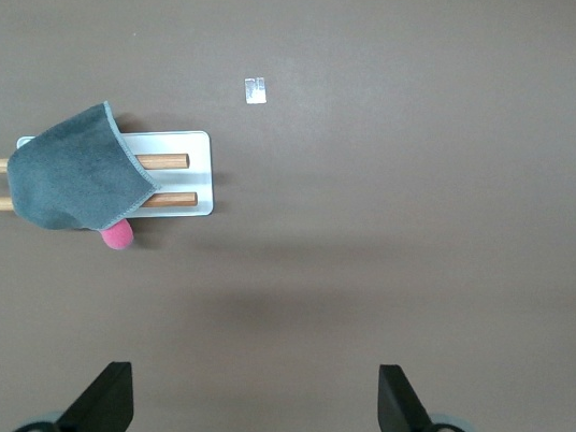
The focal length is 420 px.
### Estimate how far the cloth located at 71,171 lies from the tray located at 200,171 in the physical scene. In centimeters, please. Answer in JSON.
{"result_cm": 16.6}

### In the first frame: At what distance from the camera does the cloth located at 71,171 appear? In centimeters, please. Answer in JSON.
{"result_cm": 39.2}

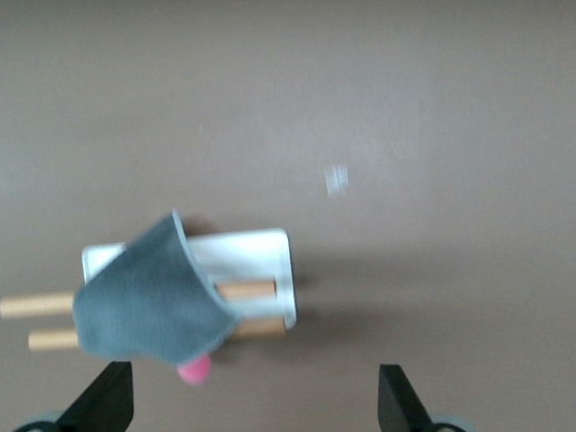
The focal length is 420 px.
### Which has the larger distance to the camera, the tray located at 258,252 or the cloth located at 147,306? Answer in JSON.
{"result": "tray"}

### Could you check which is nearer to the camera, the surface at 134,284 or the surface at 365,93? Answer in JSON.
{"result": "surface at 134,284"}

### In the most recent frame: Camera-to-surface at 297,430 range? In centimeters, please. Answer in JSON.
{"result_cm": 47.1}

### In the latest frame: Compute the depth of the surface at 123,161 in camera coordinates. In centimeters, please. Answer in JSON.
{"result_cm": 47.6}

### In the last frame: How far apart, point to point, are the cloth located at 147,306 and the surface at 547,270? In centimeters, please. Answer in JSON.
{"result_cm": 40.1}

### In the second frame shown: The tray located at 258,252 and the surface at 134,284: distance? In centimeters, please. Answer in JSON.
{"result_cm": 15.5}

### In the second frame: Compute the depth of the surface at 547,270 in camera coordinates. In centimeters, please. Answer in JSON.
{"result_cm": 43.8}

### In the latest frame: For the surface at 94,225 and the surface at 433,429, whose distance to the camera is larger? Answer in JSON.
{"result": "surface at 94,225"}

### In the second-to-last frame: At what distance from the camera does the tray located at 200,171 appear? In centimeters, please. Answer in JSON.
{"result_cm": 52.7}

